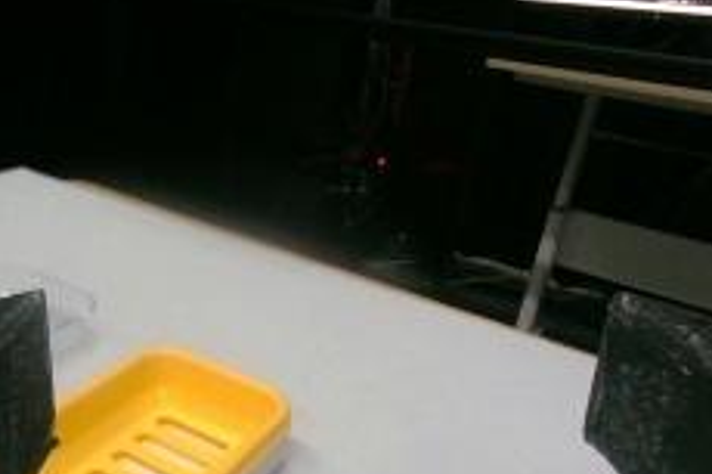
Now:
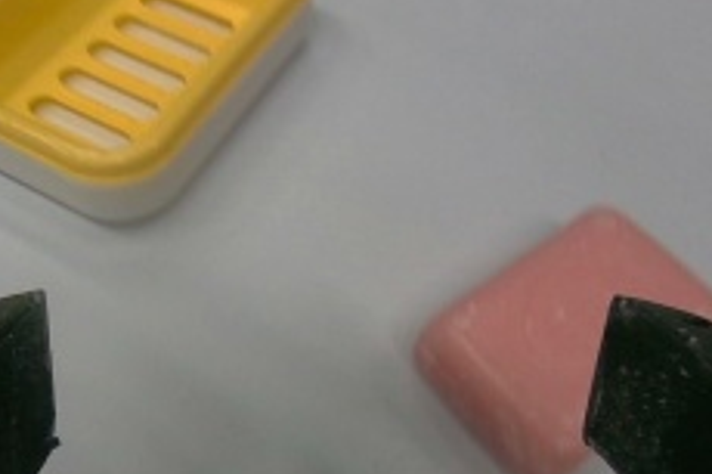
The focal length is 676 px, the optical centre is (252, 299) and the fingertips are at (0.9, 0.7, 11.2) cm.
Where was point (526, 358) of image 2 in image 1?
out of view
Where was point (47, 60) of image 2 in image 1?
[79, 462]
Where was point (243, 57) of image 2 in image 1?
[235, 471]
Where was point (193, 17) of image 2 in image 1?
[196, 439]
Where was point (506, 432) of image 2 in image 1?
out of view
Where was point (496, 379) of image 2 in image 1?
out of view
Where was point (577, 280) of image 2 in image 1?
out of view
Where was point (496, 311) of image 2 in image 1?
out of view
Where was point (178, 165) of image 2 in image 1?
out of view
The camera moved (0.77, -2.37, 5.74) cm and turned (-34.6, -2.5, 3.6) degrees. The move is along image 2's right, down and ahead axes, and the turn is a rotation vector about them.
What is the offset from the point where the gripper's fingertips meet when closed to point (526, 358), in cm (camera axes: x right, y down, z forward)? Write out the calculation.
In image 1: out of view, so can't triangulate
Depth ≈ 17.5 cm
Right of the camera = (x - centre x) × depth / focal length = (526 - 252) × 17.5 / 676 = 7.1 cm
Down from the camera = (y - centre y) × depth / focal length = (358 - 299) × 17.5 / 676 = 1.5 cm
From the fingertips = (right, down, depth) - fingertips = (7.1, 1.5, 17.5) - (0.9, 0.7, 11.2) = (6.2, 0.8, 6.3) cm
Between the fingers? no
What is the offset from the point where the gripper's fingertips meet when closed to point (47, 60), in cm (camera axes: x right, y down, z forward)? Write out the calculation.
In image 1: (79, 462)
Lens distortion: small
Corrected for the turn = (79, 462) rotated by (34.6, 2.5, -3.6) degrees = (103, 50)
Shift in x = 103 - 47 = 56 px
Pixels from centre = 103 - 252 = -149 px
Depth = (focal length × move right - pixels from centre × move ahead) / shift = (676 × 0.77 - (-149) × 5.74) / 56 = (520.52 - (-855.26)) / 56 = 1375.78 / 56 = 24.6 cm
Right of the camera = (x - centre x) × depth / focal length = (47 - 252) × 24.6 / 676 = -7.5 cm
Down from the camera = (y - centre y) × depth / focal length = (60 - 299) × 24.6 / 676 = -8.7 cm
From the fingertips = (right, down, depth) - fingertips = (-7.5, -8.7, 24.6) - (0.9, 0.7, 11.2) = (-8.4, -9.4, 13.4) cm
Between the fingers? no
